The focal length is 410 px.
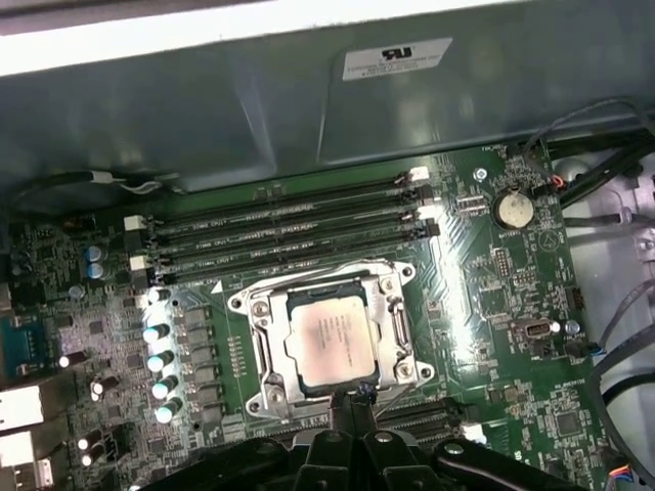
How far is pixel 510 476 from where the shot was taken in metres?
0.10

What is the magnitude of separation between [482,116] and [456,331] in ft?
0.38

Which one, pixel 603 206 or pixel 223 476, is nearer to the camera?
pixel 223 476

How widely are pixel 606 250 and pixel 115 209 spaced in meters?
0.29

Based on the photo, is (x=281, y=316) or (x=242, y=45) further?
(x=281, y=316)

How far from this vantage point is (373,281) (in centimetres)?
22.0

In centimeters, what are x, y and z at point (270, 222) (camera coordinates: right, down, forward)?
(-3.0, -1.6, 22.3)

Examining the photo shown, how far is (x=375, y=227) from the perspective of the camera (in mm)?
226

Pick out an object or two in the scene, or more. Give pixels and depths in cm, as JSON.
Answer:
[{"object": "socket", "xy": [333, 339], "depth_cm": 21.5}]

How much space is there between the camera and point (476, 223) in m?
0.23

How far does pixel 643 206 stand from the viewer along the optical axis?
0.825ft

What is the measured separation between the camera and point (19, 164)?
0.15m

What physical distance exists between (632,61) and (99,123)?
0.645ft

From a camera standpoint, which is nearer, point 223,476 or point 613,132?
point 223,476

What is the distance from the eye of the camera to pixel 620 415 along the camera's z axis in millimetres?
244

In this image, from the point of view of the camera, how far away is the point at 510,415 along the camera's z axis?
0.744ft

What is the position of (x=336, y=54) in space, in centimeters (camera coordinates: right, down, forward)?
(0.3, -5.4, 11.0)

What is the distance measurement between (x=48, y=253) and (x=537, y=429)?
288 millimetres
